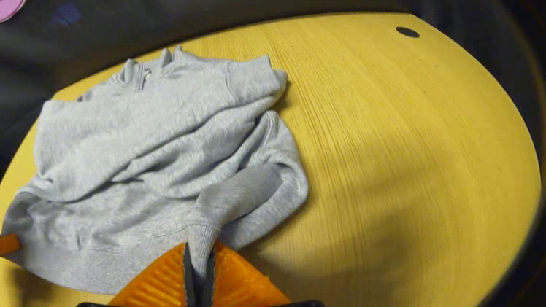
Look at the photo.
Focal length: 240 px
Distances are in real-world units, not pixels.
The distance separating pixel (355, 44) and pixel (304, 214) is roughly 34.9 cm.
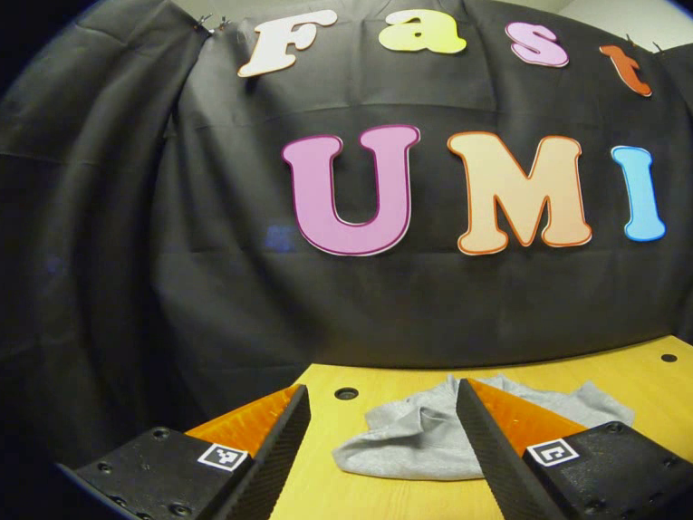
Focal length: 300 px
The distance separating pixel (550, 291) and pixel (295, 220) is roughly 61.0 cm.
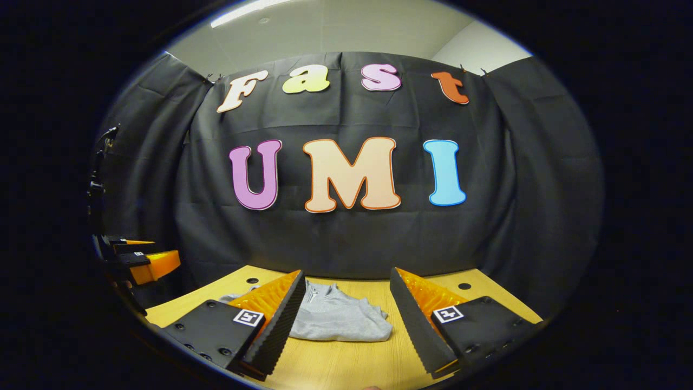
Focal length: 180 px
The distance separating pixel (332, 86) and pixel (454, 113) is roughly 60.5 cm.
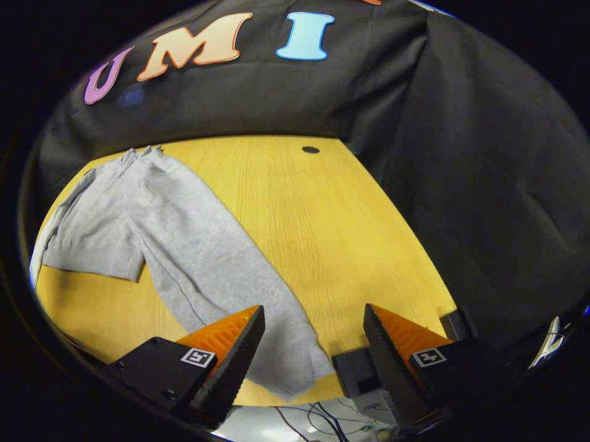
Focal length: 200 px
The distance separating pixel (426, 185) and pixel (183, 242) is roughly 74.4 cm.
